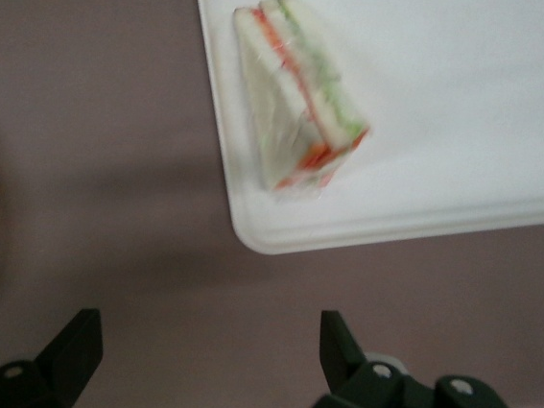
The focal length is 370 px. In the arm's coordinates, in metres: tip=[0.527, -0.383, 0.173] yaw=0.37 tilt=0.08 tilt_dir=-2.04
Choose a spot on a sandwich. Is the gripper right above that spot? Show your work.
Sandwich: at (308, 123)
Going straight down, the gripper lands at: (238, 211)
Error right in the image ≈ 0.052 m
Error up in the image ≈ 0.079 m
Image right, in the arm's axes = (cos(yaw), sin(yaw)) = (cos(0.37), sin(0.37)) = (0.932, 0.362)
Image up, in the arm's axes = (-sin(yaw), cos(yaw)) = (-0.362, 0.932)
Move = error right × image right + error up × image up = 0.052 × (0.932, 0.362) + 0.079 × (-0.362, 0.932) = (0.020, 0.092) m
Target = tip + move = (0.527, -0.383) + (0.020, 0.092) = (0.547, -0.291) m
Distance to move = √(0.020² + 0.092²) = 0.094 m
Lined up (within 0.02 m)? 0.094 ≥ 0.02, so no
